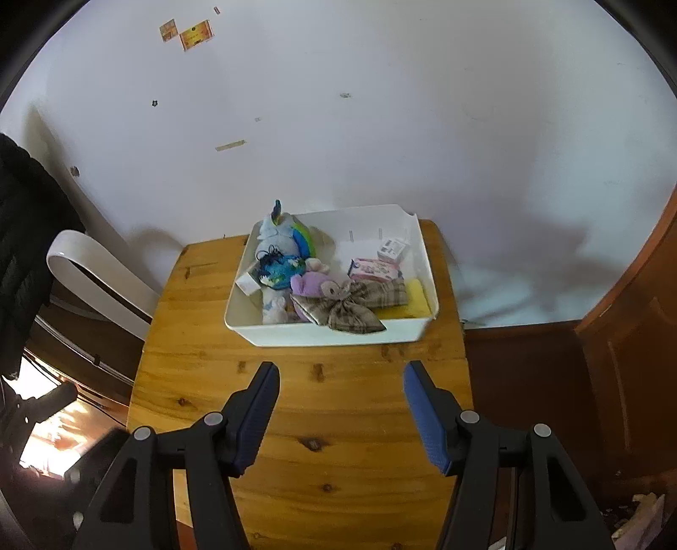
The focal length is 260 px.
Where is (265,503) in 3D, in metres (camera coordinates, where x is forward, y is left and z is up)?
(0.287, 0.114, -0.319)

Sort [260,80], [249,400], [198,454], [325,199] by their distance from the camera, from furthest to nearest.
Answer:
[325,199] > [260,80] > [249,400] > [198,454]

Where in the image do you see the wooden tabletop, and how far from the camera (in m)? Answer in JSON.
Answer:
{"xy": [339, 423], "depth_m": 0.350}

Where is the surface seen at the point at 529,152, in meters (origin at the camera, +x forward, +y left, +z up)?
(0.368, -0.381, 0.284)

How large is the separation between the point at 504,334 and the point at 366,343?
957 millimetres

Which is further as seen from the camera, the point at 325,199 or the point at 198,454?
the point at 325,199

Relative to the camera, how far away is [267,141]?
41.7 centimetres

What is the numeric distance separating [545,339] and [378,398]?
3.872 feet

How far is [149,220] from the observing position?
558mm

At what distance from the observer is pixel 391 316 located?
13.99 inches

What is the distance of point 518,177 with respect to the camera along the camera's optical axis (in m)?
0.425

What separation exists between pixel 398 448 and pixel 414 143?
19.84 inches

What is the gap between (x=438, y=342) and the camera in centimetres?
39.6

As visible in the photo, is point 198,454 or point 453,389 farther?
point 453,389

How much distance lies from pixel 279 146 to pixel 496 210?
0.490 metres

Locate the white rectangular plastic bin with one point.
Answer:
(333, 335)

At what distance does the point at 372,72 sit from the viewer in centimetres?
30.5

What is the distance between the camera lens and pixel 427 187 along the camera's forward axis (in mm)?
485

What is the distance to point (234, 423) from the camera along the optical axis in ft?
0.255
